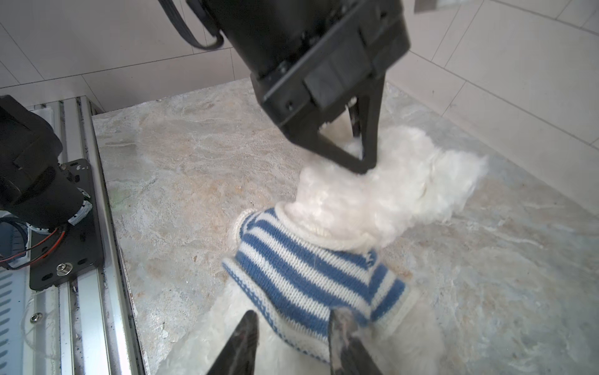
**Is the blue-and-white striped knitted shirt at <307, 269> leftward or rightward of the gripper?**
right

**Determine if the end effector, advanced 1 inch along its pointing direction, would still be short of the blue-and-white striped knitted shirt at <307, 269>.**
Yep.

